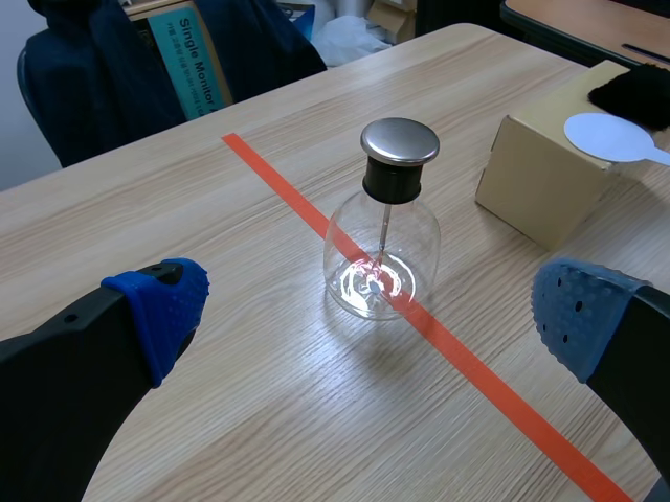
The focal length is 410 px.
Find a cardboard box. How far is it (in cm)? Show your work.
Position in the image: (540, 185)
Opposite edges: (515, 111), (611, 176)
Apparent size = sqrt((611 - 515)^2 + (176 - 111)^2) = 116 px
Real size: about 9.7 cm
Depth = focal length * real size / apparent size = 410 * 9.7 / 116 = 34.3 cm
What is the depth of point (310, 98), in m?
0.583
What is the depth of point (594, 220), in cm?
42.6
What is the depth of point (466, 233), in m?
0.414
